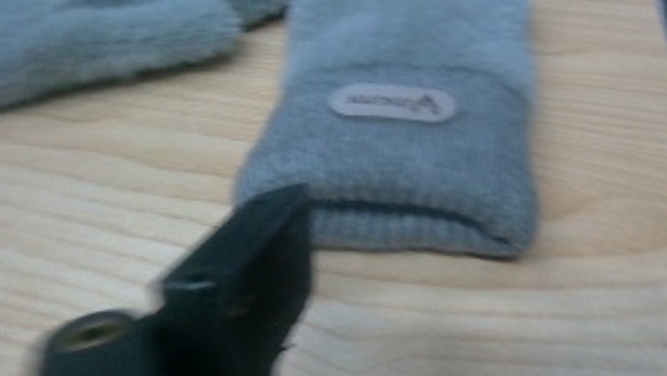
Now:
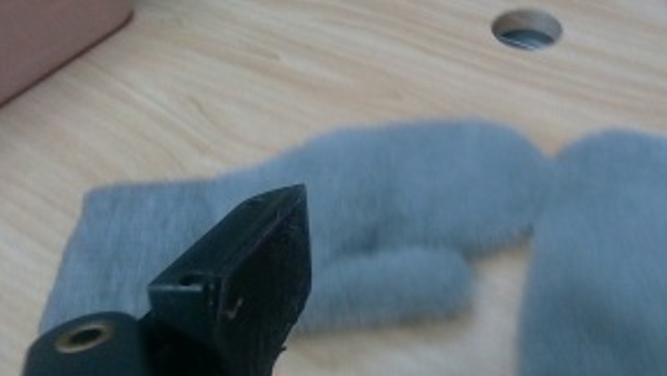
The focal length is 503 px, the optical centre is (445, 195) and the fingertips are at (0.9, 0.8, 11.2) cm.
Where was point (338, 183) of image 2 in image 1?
out of view
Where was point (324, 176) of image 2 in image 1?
out of view
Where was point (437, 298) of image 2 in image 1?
[202, 36]
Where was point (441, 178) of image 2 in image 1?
out of view
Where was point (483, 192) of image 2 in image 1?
out of view
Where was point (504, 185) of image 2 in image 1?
out of view
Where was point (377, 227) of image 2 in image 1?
out of view
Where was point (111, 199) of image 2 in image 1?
out of view
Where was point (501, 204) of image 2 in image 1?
out of view
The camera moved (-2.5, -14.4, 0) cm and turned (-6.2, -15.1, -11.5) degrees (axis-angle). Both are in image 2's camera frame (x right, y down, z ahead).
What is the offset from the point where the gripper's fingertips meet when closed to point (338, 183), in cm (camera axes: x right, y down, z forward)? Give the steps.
Same point in image 1: out of view, so can't triangulate
Estimated depth ≈ 22.5 cm
Right of the camera = (x - centre x) · depth / focal length = (338 - 445) · 22.5 / 503 = -4.8 cm
Down from the camera = (y - centre y) · depth / focal length = (183 - 195) · 22.5 / 503 = -0.5 cm
From the fingertips = (right, down, depth) - fingertips = (-4.8, -0.5, 22.5) - (0.9, 0.8, 11.2) = (-5.7, -1.3, 11.3) cm
Between the fingers? no
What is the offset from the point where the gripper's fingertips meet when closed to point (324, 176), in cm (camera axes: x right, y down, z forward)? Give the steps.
Same point in image 1: out of view, so can't triangulate
Estimated depth ≈ 22.8 cm
Right of the camera = (x - centre x) · depth / focal length = (324 - 445) · 22.8 / 503 = -5.5 cm
Down from the camera = (y - centre y) · depth / focal length = (176 - 195) · 22.8 / 503 = -0.9 cm
From the fingertips = (right, down, depth) - fingertips = (-5.5, -0.9, 22.8) - (0.9, 0.8, 11.2) = (-6.4, -1.7, 11.6) cm
Between the fingers? no
